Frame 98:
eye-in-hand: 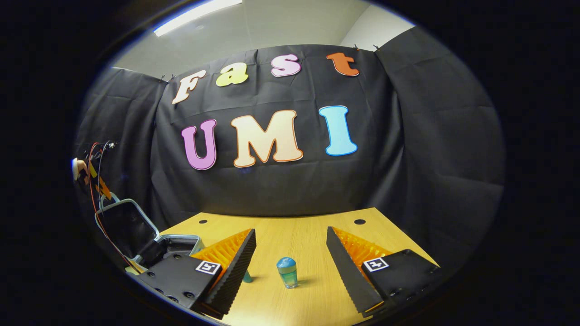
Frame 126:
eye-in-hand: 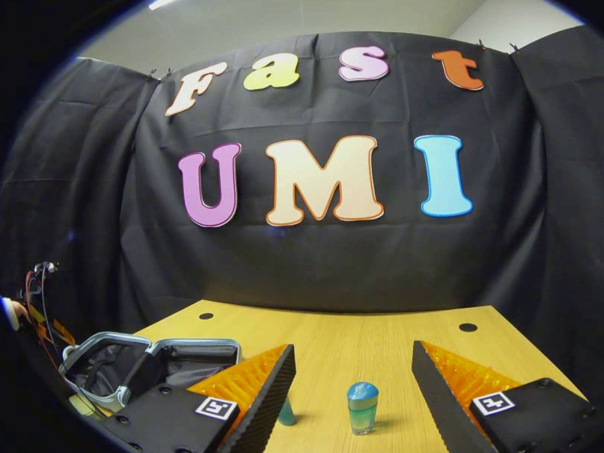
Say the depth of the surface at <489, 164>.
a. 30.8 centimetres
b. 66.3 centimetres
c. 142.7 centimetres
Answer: b
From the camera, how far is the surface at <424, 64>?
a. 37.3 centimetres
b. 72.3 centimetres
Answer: b
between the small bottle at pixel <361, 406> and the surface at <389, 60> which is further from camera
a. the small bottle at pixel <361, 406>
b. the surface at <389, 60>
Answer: b
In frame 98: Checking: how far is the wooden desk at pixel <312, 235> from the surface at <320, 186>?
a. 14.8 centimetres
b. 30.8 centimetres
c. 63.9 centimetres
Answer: b
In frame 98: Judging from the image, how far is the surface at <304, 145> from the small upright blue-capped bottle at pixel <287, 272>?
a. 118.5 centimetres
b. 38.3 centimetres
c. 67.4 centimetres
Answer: c
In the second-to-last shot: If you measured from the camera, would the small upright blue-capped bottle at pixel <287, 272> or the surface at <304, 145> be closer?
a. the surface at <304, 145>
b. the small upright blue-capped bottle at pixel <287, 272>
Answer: b
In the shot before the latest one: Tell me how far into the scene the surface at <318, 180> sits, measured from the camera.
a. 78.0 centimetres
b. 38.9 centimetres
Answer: a
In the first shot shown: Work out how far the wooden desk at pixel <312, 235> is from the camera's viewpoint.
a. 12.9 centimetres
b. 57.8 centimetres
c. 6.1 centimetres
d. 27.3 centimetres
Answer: b
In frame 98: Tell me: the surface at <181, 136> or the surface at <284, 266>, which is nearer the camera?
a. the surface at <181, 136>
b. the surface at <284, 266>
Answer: b
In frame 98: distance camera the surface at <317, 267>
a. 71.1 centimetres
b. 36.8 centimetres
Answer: b
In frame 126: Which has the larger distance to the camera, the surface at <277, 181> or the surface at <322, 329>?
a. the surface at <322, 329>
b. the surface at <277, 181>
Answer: b
